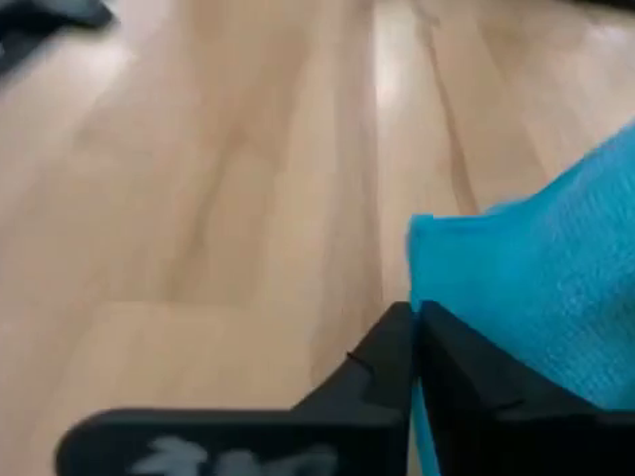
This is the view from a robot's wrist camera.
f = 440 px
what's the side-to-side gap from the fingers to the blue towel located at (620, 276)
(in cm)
5.0 right
